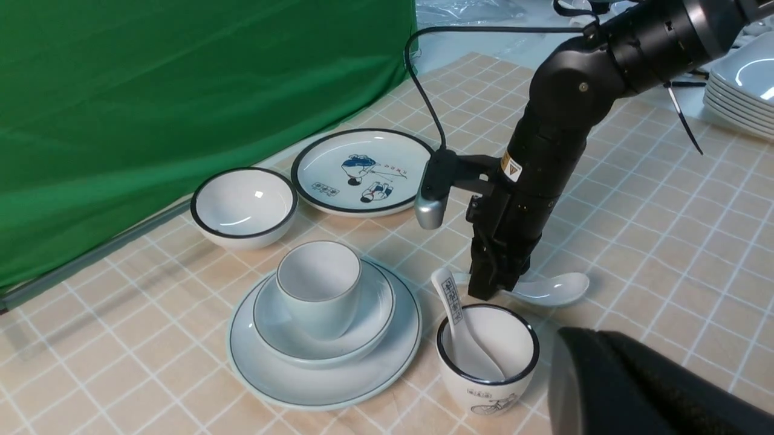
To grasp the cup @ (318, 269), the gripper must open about 6.8 cm.
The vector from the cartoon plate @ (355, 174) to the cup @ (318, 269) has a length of 24.4 cm.
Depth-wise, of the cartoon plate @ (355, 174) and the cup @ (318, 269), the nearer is the cup.
